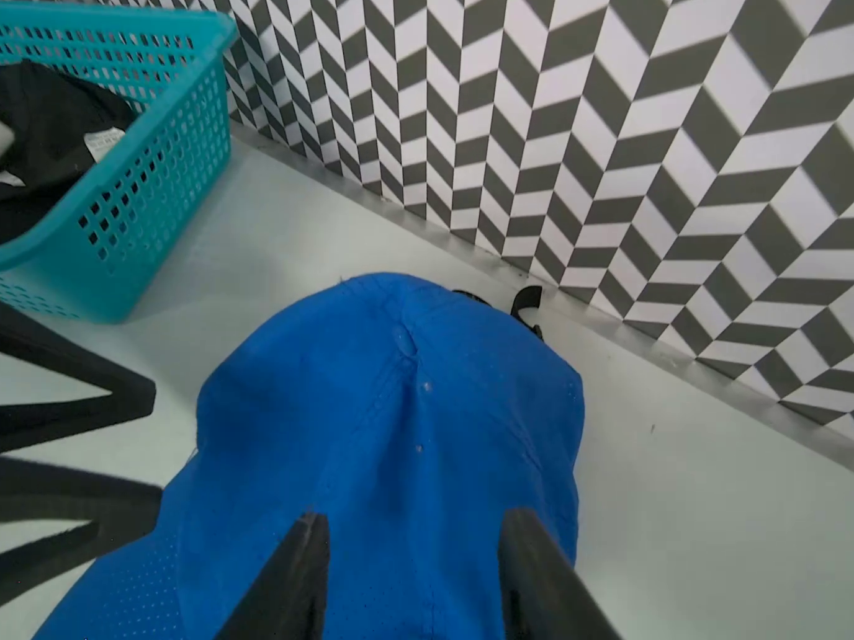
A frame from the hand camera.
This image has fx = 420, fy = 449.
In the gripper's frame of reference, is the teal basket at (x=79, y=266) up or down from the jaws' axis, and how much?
down: 2.7 cm
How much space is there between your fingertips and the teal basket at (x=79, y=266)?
roughly 27.0 cm
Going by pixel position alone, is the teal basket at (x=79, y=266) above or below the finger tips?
above
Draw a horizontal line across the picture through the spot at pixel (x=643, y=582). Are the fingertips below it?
no
